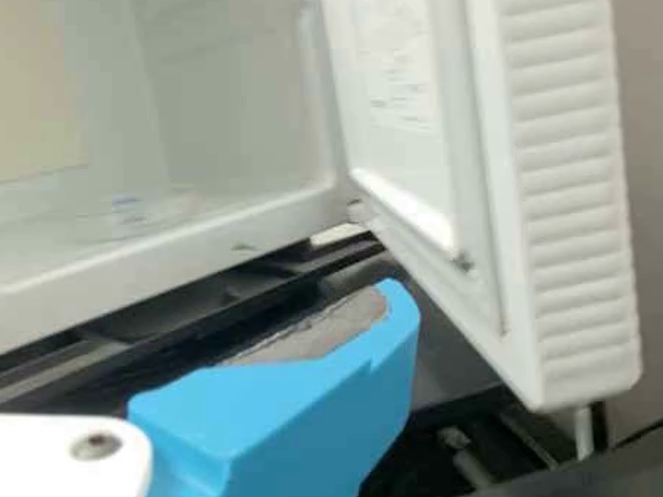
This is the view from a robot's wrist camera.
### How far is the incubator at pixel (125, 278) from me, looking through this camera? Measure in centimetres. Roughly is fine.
Maybe 40 centimetres.

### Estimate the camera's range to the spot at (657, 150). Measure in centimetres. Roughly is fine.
42 centimetres, roughly.

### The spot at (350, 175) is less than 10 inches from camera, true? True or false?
false

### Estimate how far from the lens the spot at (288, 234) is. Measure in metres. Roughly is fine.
I'd say 0.49 metres.

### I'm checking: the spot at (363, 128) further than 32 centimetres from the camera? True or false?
true

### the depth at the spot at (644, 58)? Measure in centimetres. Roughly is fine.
I'd estimate 41 centimetres.

